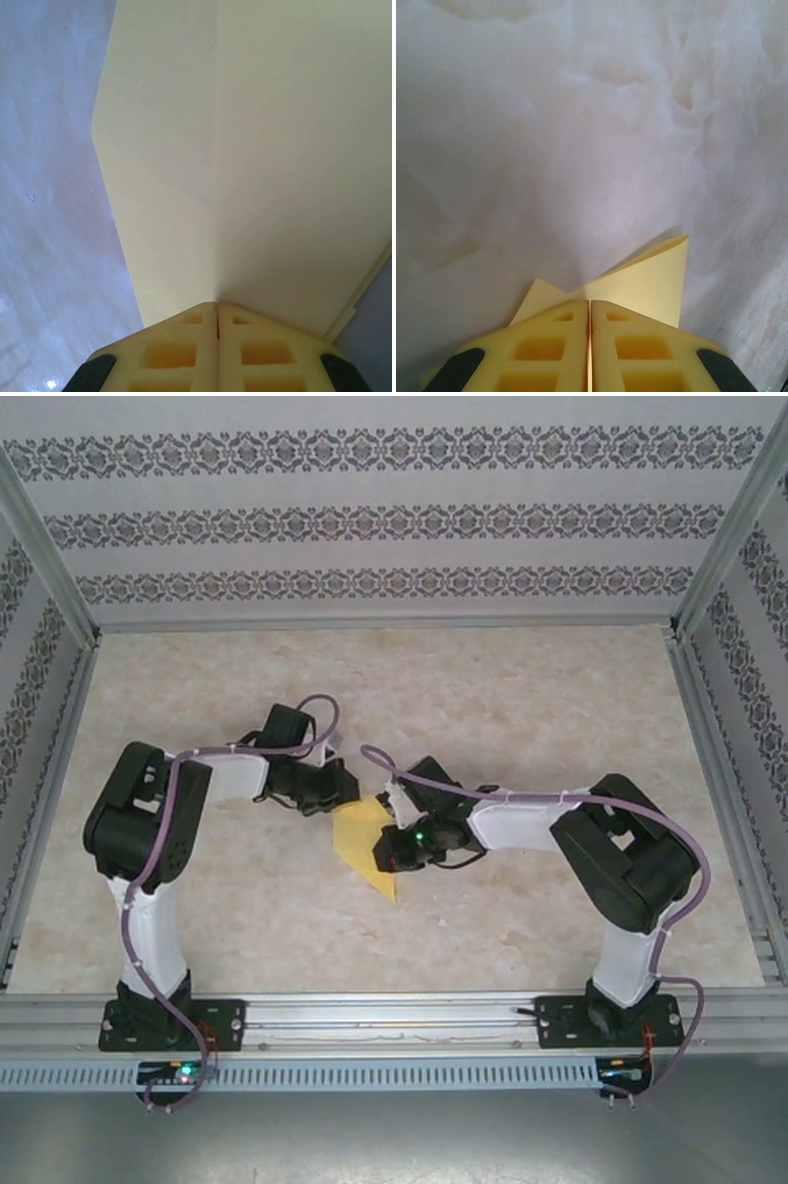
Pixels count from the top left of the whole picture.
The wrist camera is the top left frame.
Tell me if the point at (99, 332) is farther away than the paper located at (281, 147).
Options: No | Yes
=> Yes
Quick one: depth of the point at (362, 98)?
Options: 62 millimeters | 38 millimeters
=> 62 millimeters
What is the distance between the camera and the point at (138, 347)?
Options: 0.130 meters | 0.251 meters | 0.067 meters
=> 0.067 meters
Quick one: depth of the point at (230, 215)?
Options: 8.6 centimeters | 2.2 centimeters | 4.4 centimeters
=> 8.6 centimeters
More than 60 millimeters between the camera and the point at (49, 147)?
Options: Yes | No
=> Yes
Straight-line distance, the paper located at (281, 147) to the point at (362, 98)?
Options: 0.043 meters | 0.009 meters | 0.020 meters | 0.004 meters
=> 0.020 meters
